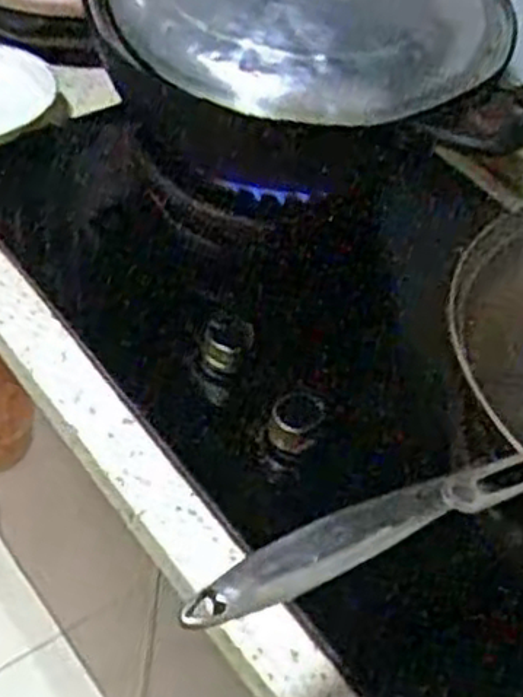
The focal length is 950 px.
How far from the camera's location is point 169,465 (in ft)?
2.39

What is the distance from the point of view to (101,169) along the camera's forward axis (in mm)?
1009

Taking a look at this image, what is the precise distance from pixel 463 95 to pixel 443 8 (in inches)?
2.84

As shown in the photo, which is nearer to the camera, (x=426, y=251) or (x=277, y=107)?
(x=277, y=107)

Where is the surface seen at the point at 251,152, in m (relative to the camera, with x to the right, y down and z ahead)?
(-0.009, -0.157, 0.774)

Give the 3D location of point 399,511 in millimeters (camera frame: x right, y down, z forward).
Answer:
(74, 88, 523)

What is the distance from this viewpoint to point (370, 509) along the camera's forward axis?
527 mm

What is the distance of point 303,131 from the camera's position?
28.28 inches

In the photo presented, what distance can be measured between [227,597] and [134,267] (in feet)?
2.03

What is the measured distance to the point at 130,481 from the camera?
2.323 ft

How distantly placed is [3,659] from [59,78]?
0.85 m

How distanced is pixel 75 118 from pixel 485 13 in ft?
1.48

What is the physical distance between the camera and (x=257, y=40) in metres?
0.72

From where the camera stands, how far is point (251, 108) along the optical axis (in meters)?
0.71

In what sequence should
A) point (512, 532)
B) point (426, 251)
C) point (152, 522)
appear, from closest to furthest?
point (512, 532)
point (152, 522)
point (426, 251)

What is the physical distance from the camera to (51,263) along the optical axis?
111.0cm

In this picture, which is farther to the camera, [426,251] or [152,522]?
[426,251]

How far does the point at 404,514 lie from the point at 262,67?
36.0 centimetres

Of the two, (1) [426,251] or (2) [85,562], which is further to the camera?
(2) [85,562]

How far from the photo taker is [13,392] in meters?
1.56

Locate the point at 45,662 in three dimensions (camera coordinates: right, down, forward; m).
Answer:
(-0.316, 0.461, 1.365)

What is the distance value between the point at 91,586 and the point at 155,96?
85.6 centimetres

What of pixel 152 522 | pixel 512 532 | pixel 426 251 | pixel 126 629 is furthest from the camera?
pixel 126 629
